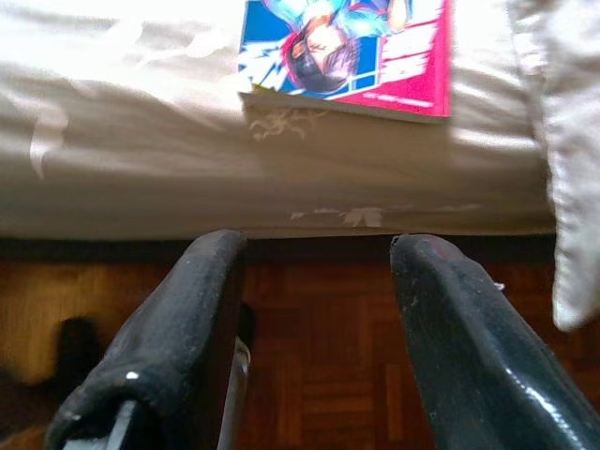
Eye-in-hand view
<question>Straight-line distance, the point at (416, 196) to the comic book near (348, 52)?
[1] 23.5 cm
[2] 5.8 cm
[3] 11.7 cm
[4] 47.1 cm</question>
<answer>[3]</answer>
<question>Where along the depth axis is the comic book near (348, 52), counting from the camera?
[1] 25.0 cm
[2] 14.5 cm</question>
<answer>[1]</answer>
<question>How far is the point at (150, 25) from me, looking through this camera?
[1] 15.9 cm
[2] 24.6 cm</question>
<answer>[2]</answer>
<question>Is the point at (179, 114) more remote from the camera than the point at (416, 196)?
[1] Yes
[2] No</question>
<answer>[2]</answer>
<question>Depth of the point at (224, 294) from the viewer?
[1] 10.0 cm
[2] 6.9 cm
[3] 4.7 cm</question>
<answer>[2]</answer>
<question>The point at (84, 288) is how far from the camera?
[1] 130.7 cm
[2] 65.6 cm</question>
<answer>[2]</answer>
